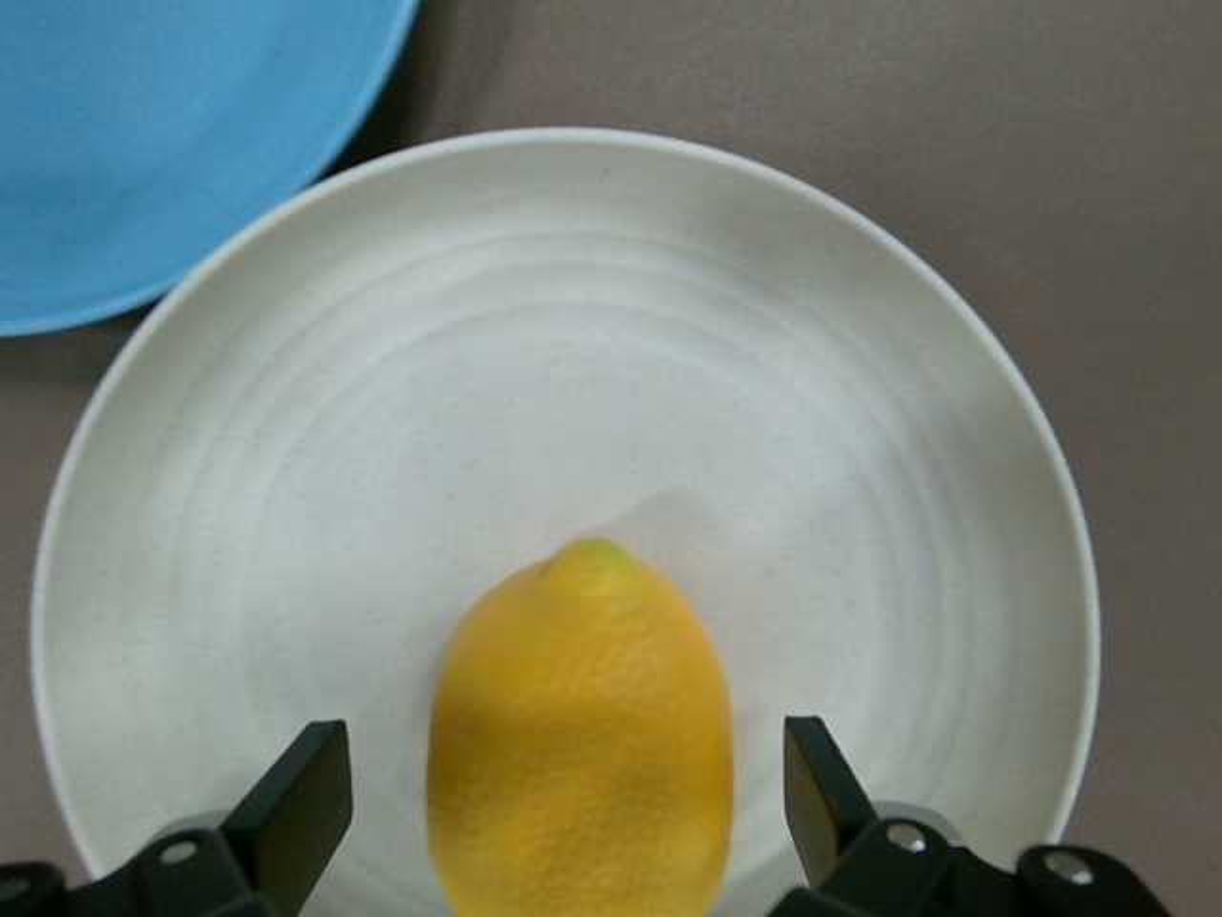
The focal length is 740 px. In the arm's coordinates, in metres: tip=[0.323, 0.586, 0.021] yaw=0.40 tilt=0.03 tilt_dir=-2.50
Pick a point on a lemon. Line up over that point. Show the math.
Lemon: pixel (583, 749)
Spot straight below the gripper: (567, 730)
Gap right in the image: about 0.005 m
Gap up in the image: about 0.008 m (measured in the arm's xy plane; from this camera angle, the point appears below the landing spot)
Image right, in the arm's axes = (cos(yaw), sin(yaw)) = (cos(0.40), sin(0.40)) = (0.921, 0.389)
Image up, in the arm's axes = (-sin(yaw), cos(yaw)) = (-0.389, 0.921)
Move = gap right * image right + gap up * image up = 0.005 * (0.921, 0.389) + 0.008 * (-0.389, 0.921) = (0.001, 0.009) m
Goal = tip + move = (0.323, 0.586) + (0.001, 0.009) = (0.324, 0.595) m
Distance to move = sqrt(0.001^2 + 0.009^2) = 0.009 m
Lined up to begin with (within 0.02 m)? 0.009 < 0.02, so yes
